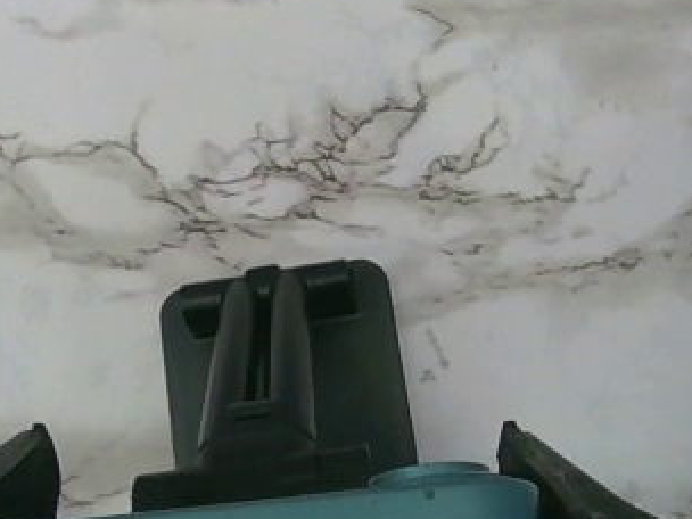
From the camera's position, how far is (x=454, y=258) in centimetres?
27.7

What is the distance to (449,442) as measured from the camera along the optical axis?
261 millimetres

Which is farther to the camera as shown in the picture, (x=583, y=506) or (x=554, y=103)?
(x=554, y=103)

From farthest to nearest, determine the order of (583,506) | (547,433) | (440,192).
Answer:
(440,192), (547,433), (583,506)

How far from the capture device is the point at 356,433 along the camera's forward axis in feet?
0.819

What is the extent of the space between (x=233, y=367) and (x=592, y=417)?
4.46 inches

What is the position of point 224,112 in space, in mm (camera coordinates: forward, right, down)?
(297, -40, -48)

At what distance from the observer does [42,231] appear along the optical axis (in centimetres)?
28.9

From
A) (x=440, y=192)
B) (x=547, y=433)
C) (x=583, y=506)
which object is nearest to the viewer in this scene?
(x=583, y=506)

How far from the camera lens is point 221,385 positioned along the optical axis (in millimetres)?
202

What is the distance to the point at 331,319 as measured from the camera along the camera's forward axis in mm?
261

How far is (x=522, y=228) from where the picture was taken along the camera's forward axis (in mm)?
279

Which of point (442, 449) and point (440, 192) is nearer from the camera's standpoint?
point (442, 449)

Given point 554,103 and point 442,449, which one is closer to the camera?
point 442,449

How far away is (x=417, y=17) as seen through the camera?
0.992 ft

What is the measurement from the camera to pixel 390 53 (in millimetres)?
299

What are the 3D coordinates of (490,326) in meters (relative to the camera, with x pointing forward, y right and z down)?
(0.270, 0.043, 0.021)

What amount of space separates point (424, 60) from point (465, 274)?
7.3 centimetres

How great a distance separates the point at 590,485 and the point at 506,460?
0.080 ft

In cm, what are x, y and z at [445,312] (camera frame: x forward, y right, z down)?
(27.3, 3.0, 1.7)

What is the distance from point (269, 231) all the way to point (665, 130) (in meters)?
0.127

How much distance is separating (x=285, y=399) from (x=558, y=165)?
13.4cm

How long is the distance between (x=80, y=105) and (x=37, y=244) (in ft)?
0.163
